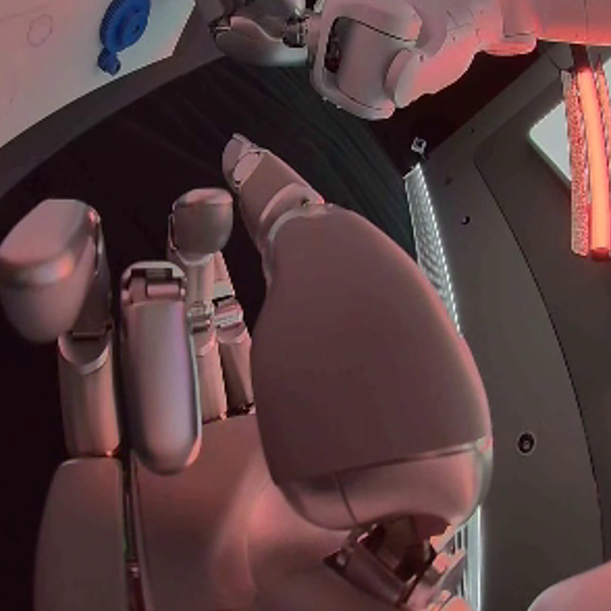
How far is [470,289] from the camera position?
166.0 cm

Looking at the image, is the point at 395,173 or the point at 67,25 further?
the point at 395,173

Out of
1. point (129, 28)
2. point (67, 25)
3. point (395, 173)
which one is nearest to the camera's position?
point (67, 25)

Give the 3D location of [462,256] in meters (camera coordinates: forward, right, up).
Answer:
(1.818, 1.115, 0.241)

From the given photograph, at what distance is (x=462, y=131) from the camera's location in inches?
93.23

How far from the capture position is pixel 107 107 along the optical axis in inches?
10.78

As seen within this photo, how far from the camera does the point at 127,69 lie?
9.74 inches

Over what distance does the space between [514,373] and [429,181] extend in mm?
1730

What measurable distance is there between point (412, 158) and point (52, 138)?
303.1 centimetres

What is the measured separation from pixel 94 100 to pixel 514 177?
2.39 meters

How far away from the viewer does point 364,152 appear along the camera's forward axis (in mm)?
2285

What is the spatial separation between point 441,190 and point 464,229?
523 mm

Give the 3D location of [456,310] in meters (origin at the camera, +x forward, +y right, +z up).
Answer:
(1.675, 0.963, -0.051)

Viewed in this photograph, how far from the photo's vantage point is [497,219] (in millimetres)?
1692

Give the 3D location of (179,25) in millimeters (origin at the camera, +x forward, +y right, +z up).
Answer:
(281, -171, 309)

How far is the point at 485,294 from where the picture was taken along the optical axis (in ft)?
5.13

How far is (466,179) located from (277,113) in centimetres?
168.4

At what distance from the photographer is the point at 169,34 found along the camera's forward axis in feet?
0.90

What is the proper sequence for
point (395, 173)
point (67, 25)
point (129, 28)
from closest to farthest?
point (67, 25) < point (129, 28) < point (395, 173)

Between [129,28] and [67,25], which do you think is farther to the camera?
[129,28]

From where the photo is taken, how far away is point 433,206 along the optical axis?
227.5 centimetres

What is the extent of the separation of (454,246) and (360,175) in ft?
2.72
